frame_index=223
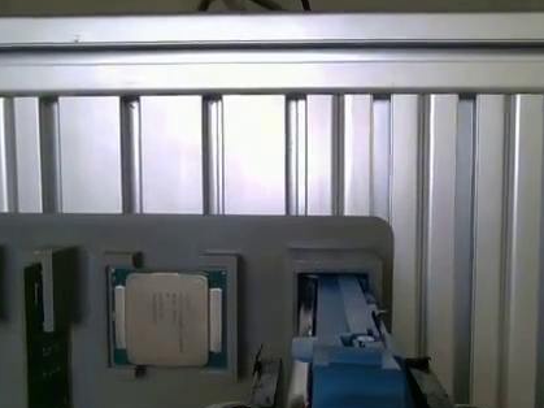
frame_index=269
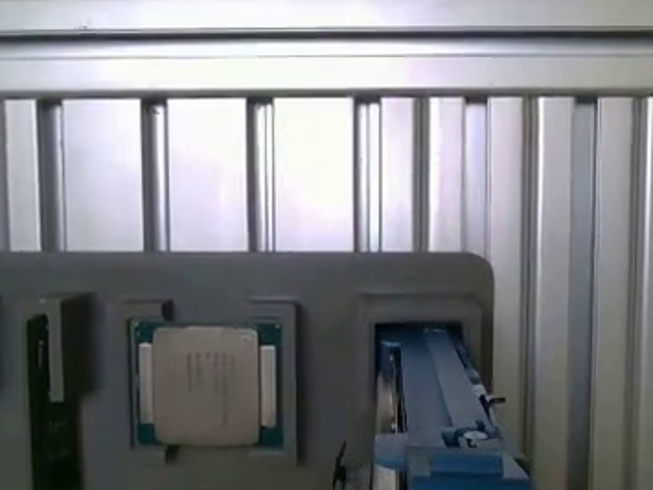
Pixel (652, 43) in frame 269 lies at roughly 26.1 cm from the camera.
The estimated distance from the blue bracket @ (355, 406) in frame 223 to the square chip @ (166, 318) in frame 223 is 13.3 cm.
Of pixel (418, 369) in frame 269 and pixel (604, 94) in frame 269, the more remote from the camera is pixel (604, 94) in frame 269.
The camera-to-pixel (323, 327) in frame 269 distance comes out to 26.3 cm.
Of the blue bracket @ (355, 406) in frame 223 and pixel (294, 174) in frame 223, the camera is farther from pixel (294, 174) in frame 223.
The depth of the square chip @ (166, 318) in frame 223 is 22.6 cm.
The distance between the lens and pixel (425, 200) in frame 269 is 26.7 cm.
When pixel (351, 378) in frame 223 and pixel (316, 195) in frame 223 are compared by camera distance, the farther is pixel (316, 195) in frame 223.
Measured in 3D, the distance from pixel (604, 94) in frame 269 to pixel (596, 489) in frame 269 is 14.7 cm.
